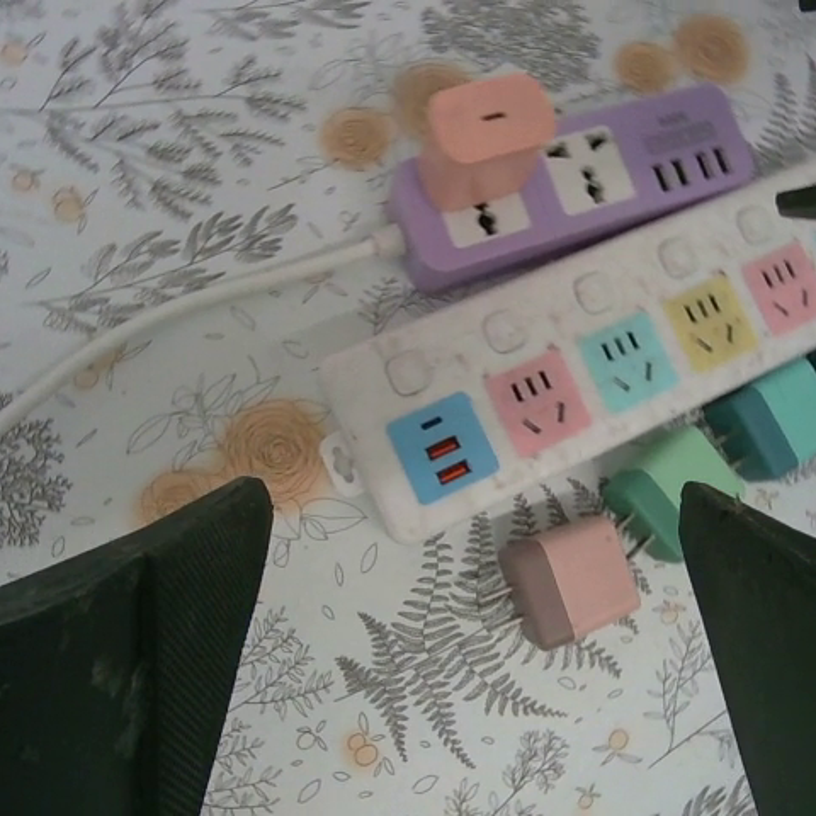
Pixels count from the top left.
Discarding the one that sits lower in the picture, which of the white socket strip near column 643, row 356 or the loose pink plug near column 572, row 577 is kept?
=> The white socket strip
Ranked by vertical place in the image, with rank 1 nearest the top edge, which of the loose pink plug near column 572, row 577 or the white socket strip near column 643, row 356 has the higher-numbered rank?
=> The loose pink plug
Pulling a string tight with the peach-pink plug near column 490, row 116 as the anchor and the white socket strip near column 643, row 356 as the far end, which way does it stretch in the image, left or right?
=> Right
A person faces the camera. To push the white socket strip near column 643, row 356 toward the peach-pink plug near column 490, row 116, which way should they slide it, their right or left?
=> Right
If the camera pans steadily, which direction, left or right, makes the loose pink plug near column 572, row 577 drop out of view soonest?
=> Left
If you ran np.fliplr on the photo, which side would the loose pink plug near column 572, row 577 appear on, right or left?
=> Left
